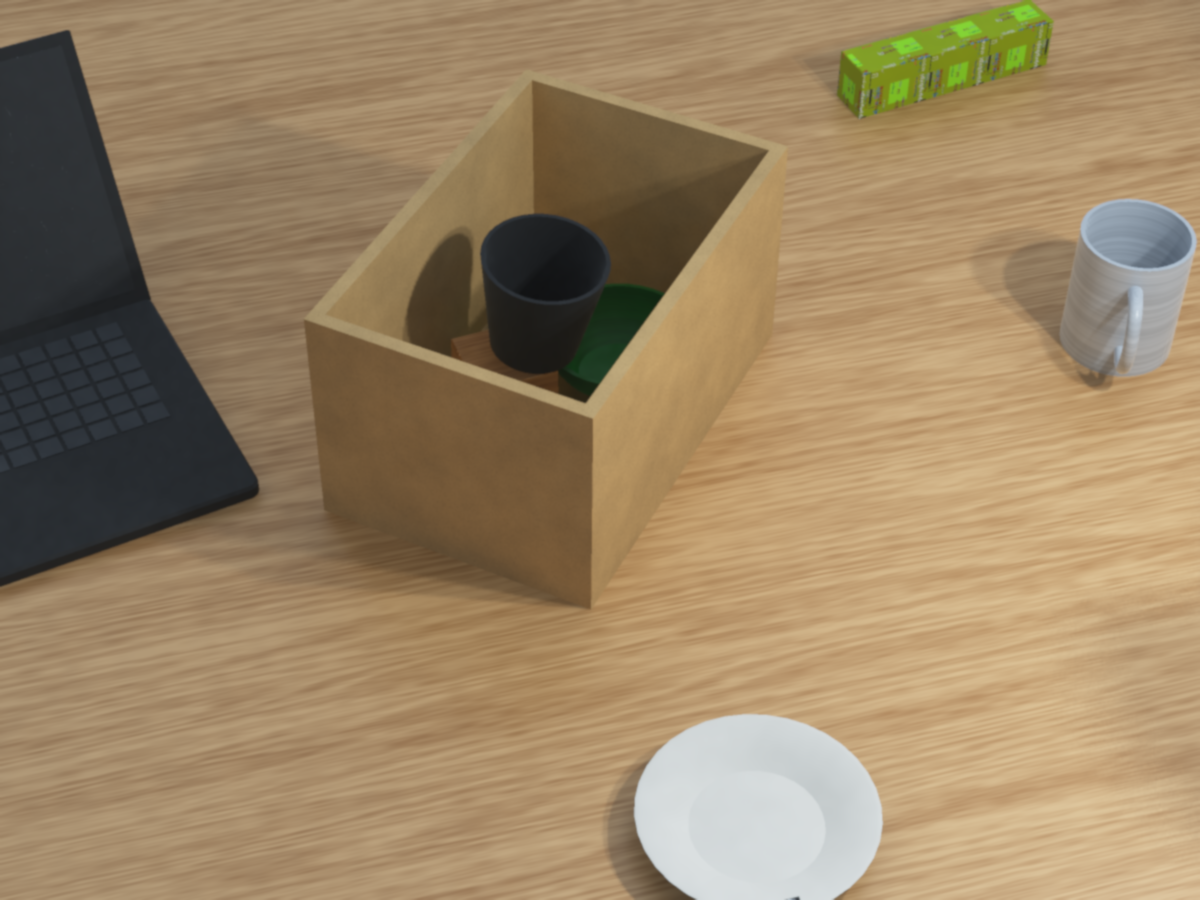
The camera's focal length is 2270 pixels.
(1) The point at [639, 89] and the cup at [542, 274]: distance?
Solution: 1.2 ft
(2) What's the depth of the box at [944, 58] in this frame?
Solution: 6.1 ft
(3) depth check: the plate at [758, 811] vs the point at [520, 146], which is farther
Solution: The point at [520, 146]
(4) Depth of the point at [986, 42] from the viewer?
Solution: 6.1 ft
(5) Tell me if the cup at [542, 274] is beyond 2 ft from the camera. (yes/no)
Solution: Yes
